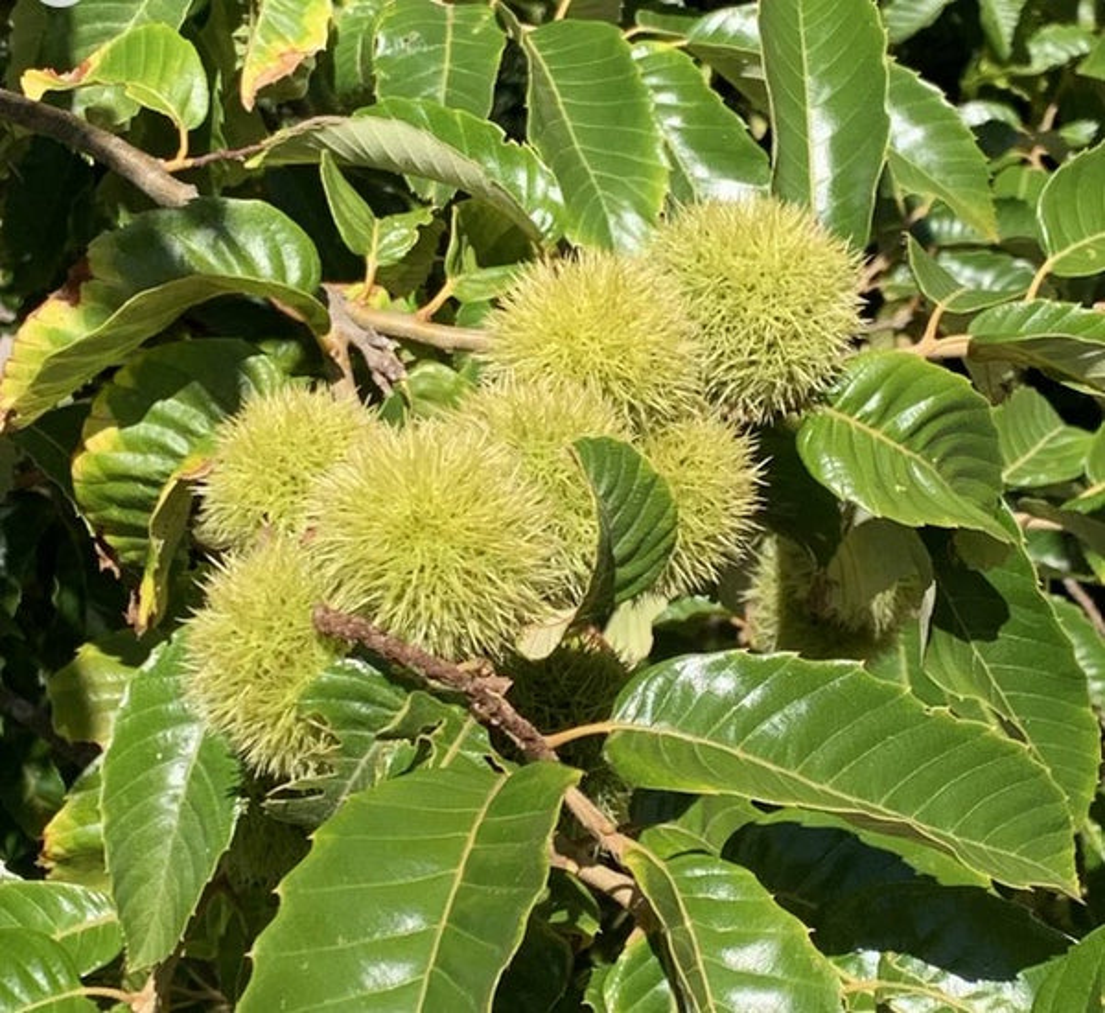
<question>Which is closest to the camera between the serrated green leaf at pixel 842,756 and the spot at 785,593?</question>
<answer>the serrated green leaf at pixel 842,756</answer>
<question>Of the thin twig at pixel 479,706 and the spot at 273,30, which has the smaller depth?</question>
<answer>the thin twig at pixel 479,706</answer>
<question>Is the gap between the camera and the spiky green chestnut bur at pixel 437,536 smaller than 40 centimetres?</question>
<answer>no</answer>
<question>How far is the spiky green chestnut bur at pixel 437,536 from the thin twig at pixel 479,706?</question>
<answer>~4.1 centimetres</answer>
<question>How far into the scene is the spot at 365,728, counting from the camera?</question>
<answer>~51.0 centimetres</answer>
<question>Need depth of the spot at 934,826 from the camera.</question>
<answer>~52.0 centimetres</answer>
